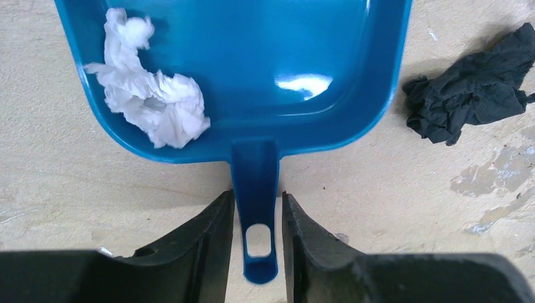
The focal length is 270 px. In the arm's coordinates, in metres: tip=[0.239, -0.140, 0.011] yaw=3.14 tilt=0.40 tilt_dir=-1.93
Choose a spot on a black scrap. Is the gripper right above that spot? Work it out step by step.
Black scrap: pixel (473, 95)
Going straight down, the gripper lands at: (257, 198)
Gap right in the picture: about 0.102 m
Gap up in the picture: about 0.058 m
Picture right, in the arm's axes = (cos(yaw), sin(yaw)) = (cos(3.14), sin(3.14)) = (-1.000, 0.002)
Picture up, in the arm's axes = (-sin(yaw), cos(yaw)) = (-0.002, -1.000)
Move = gap right * picture right + gap up * picture up = 0.102 * (-1.000, 0.002) + 0.058 * (-0.002, -1.000) = (-0.102, -0.058) m
New position = tip + move = (0.239, -0.140) + (-0.102, -0.058) = (0.137, -0.198) m
Length of the move = sqrt((-0.102)^2 + (-0.058)^2) = 0.117 m
Lined up (within 0.02 m)? 0.117 >= 0.02, so no
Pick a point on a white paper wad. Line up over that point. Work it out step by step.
White paper wad: pixel (151, 104)
Going straight down, the gripper lands at: (257, 198)
Gap right in the picture: about -0.042 m
Gap up in the picture: about 0.057 m
Picture right, in the arm's axes = (cos(yaw), sin(yaw)) = (cos(3.14), sin(3.14)) = (-1.000, 0.002)
Picture up, in the arm's axes = (-sin(yaw), cos(yaw)) = (-0.002, -1.000)
Move = gap right * picture right + gap up * picture up = -0.042 * (-1.000, 0.002) + 0.057 * (-0.002, -1.000) = (0.042, -0.057) m
New position = tip + move = (0.239, -0.140) + (0.042, -0.057) = (0.281, -0.197) m
Length of the move = sqrt(0.042^2 + (-0.057)^2) = 0.071 m
Already lined up (within 0.02 m)? 0.071 >= 0.02, so no
